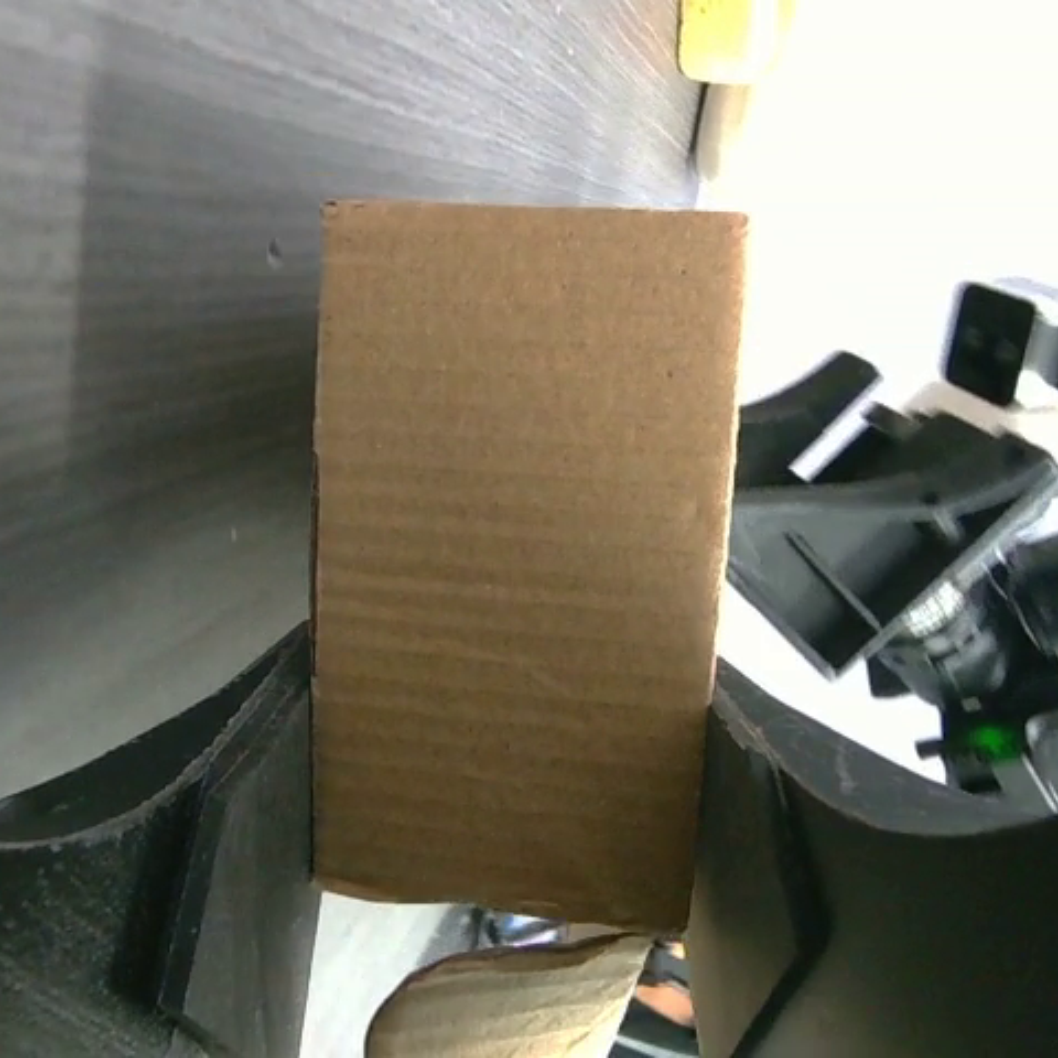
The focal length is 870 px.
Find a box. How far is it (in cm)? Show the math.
Location: (525, 435)
Endpoints: (314, 624), (712, 641)
Span in the image = √((712 - 314)² + (641 - 624)²) = 398 px
True span ≈ 5.1 cm
Distance = focal length × true span / span in the image = 870 × 5.1 / 398 = 11.1 cm
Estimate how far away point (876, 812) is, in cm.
6.5
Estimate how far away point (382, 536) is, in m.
0.109
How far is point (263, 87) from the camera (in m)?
0.139
